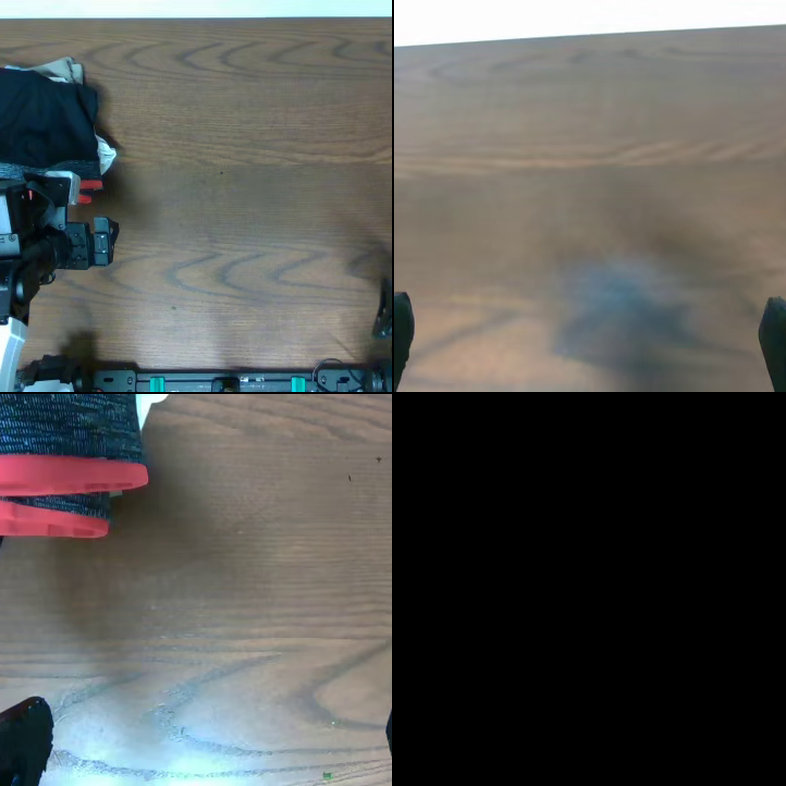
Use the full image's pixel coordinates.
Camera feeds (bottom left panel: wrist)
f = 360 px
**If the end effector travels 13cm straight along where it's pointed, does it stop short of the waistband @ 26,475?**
no

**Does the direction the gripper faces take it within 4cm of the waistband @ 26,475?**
no

